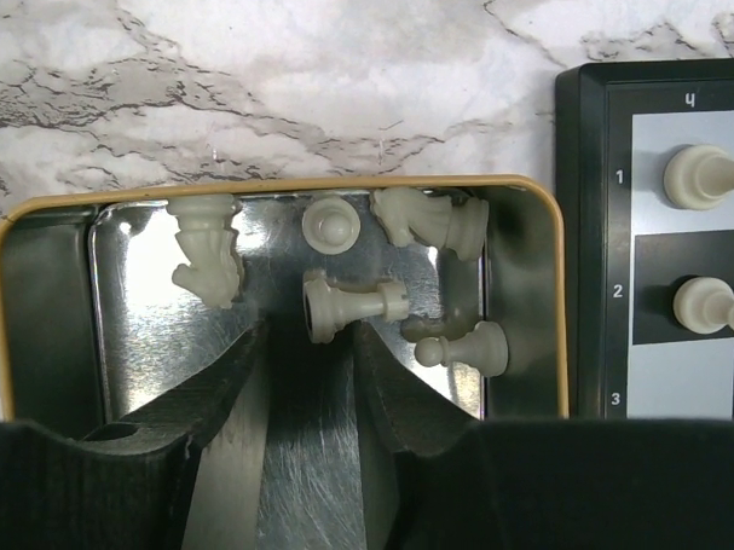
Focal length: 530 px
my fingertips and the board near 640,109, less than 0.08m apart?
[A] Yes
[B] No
[B]

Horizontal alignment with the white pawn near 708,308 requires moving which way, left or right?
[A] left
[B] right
[B]

